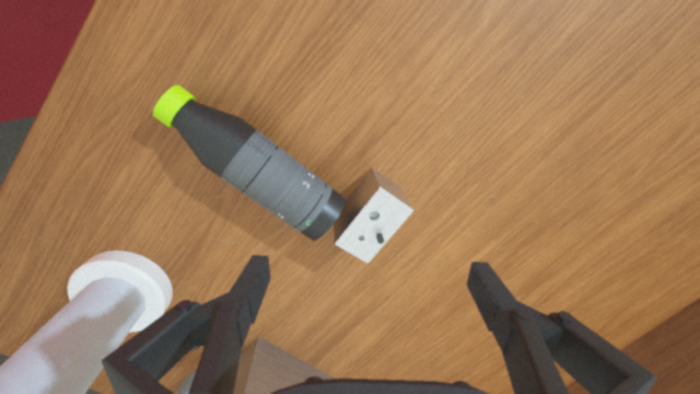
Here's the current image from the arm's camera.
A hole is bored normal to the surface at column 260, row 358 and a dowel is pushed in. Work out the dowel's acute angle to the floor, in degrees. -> about 0°
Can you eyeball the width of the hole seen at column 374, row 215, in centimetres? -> about 0.9 cm
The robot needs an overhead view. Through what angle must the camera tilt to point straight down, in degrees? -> about 24°
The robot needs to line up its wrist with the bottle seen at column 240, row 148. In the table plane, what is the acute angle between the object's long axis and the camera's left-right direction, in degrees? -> about 41°
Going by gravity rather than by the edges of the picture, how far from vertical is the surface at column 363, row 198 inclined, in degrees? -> about 1°
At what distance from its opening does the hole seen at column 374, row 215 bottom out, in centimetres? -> about 0.6 cm
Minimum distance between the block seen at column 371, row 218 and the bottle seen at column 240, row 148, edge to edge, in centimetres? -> about 0.9 cm
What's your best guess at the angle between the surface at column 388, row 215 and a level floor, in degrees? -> about 0°
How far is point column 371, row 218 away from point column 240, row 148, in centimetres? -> about 11.7 cm
